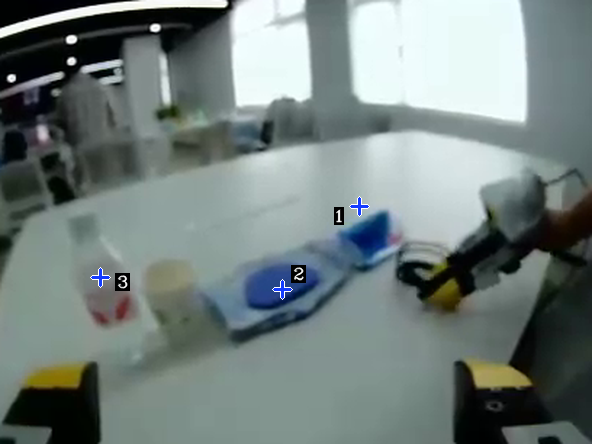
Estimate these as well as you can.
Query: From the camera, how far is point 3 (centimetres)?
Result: 24.1
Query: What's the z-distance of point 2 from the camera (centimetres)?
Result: 40.0
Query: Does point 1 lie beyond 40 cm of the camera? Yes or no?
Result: Yes
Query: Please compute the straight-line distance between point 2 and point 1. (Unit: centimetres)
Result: 37.4
